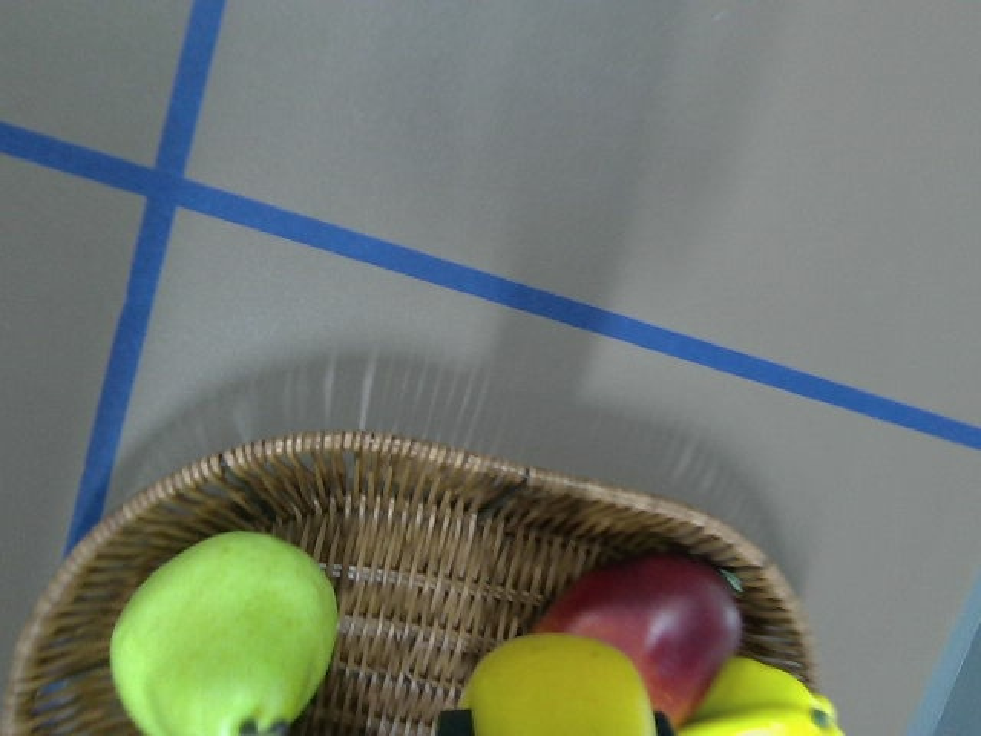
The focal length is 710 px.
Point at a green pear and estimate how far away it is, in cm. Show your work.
Location: (223, 640)
Opposite edges: (114, 633), (334, 633)
Size in the image = 334 - 114 = 220 px
Real size ≈ 7.1 cm
Distance = focal length × real size / size in the image = 710 × 7.1 / 220 = 22.9 cm
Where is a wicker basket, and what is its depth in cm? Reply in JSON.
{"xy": [445, 545], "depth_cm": 28.8}
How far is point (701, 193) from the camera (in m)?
0.284
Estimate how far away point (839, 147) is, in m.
0.289
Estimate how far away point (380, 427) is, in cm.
28.2
